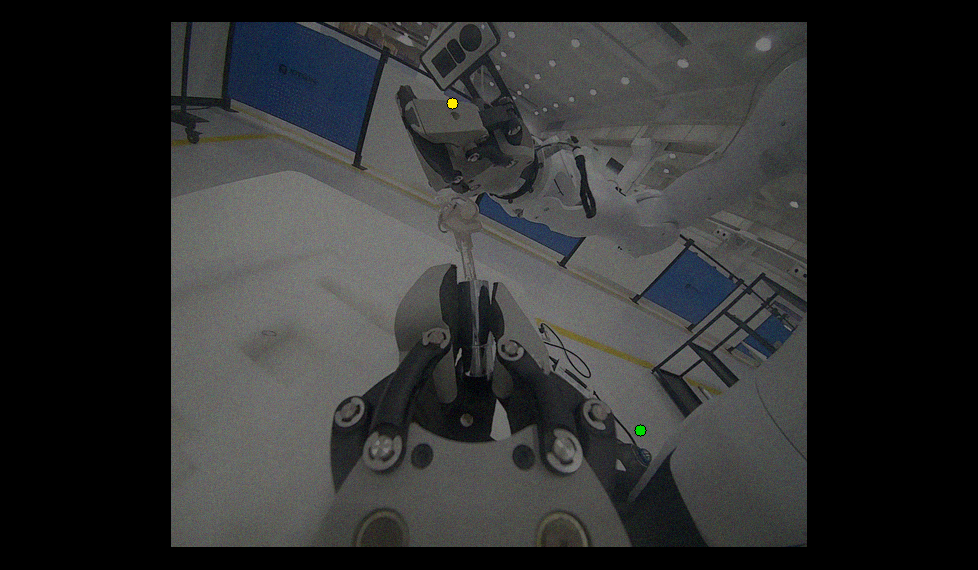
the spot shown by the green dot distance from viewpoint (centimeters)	139.3
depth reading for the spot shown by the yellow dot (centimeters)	13.4
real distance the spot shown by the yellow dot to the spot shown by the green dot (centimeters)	189.6
